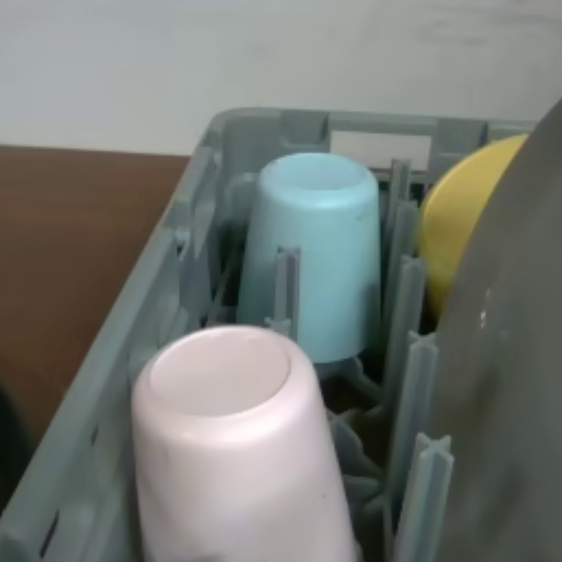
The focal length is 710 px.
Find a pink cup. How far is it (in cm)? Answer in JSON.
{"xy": [232, 464], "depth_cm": 19.8}
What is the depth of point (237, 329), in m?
0.233
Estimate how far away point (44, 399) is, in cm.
36.3
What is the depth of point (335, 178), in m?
0.339
